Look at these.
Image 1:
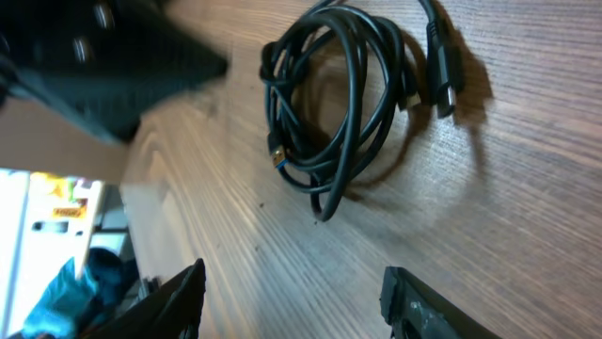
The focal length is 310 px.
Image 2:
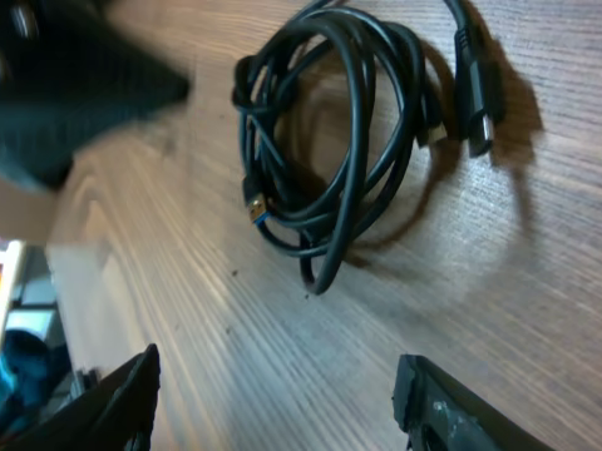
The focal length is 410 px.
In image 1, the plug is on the right.
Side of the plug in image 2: right.
